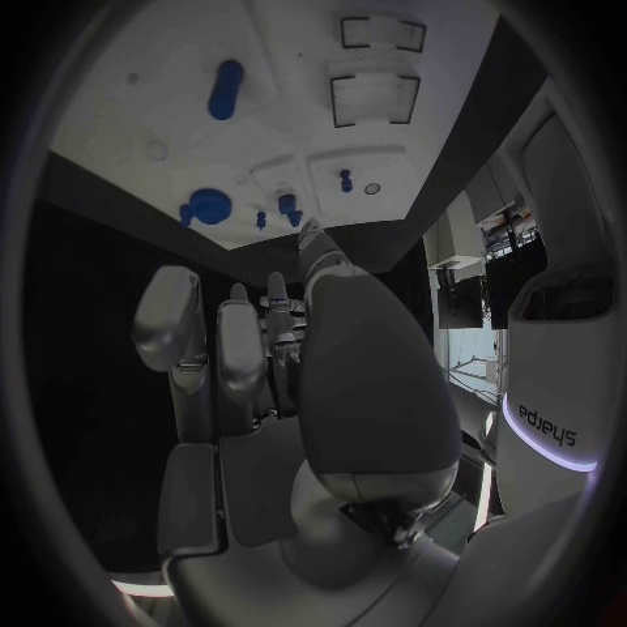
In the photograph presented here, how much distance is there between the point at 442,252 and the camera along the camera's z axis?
4.169 feet

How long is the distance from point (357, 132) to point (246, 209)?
0.599ft

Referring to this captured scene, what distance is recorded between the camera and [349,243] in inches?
16.18

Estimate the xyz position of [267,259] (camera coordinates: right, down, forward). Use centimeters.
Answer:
(-11.6, -11.7, 46.1)

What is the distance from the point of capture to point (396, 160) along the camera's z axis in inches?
6.34

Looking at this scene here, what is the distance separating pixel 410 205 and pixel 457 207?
4.973 ft

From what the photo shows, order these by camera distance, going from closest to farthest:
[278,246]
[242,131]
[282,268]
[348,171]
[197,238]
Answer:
[242,131] → [348,171] → [197,238] → [278,246] → [282,268]

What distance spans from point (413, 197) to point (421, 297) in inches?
52.58

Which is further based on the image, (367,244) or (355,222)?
(367,244)

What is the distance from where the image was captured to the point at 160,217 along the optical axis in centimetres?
21.0

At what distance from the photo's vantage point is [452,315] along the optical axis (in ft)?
4.514

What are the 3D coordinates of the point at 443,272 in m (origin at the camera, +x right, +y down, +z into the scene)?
(1.386, -0.337, 1.488)

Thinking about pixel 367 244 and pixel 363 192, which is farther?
pixel 367 244

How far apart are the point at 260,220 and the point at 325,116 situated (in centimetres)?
14.9

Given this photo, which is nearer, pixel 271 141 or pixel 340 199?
pixel 271 141

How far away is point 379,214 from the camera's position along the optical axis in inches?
11.32

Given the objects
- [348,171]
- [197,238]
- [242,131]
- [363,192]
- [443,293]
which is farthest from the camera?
[443,293]

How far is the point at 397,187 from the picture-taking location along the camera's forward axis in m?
0.214

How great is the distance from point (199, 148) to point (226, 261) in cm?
34.2

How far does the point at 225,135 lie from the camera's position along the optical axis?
118mm

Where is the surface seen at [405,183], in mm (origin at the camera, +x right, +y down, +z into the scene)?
(139, -151, 206)

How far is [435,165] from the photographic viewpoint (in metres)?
0.165

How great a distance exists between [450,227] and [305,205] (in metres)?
1.521
